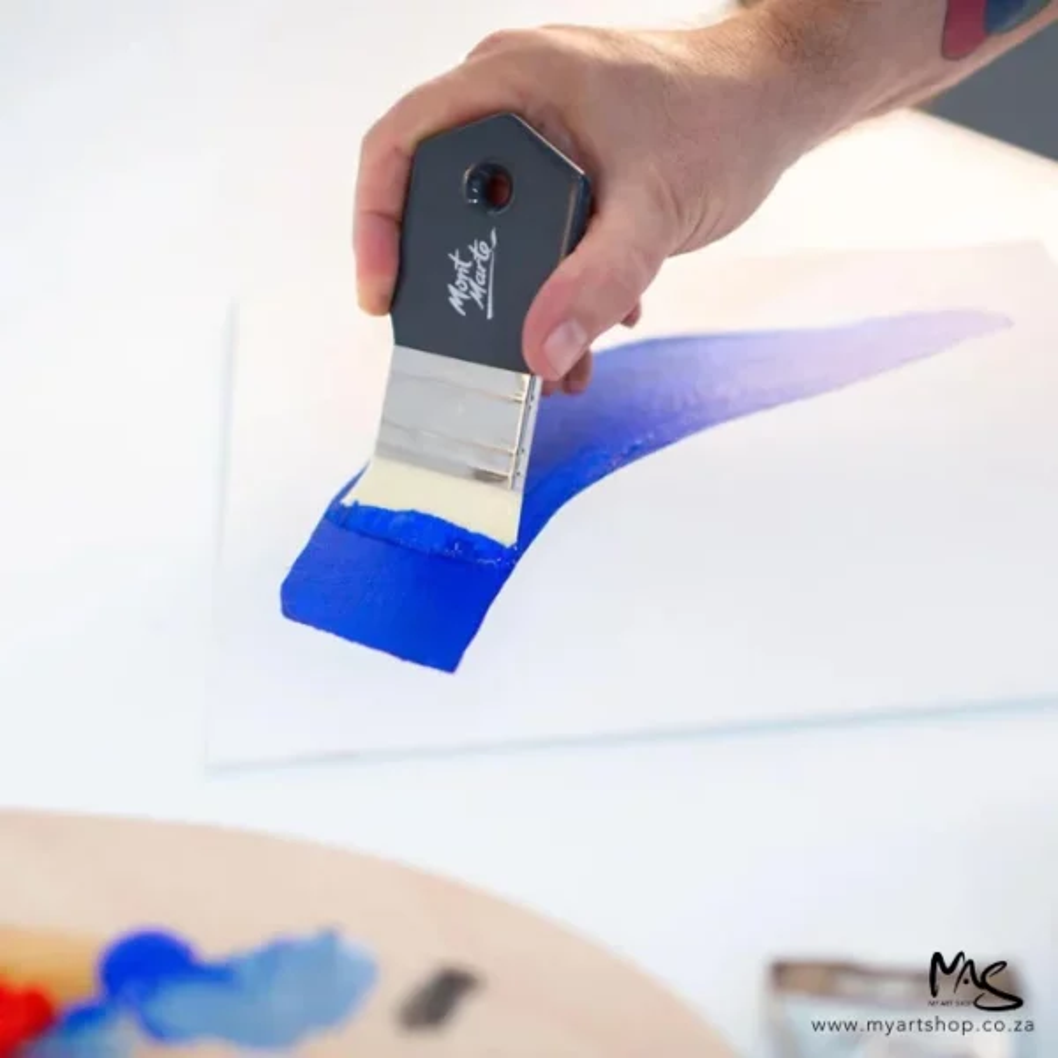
How much length does the black brush handle at pixel (x=484, y=238) have? In cm, please. A rough figure will do.

8 cm

How wide does the black brush handle at pixel (x=484, y=238) measure? In cm, please. A rough figure will do.

5 cm

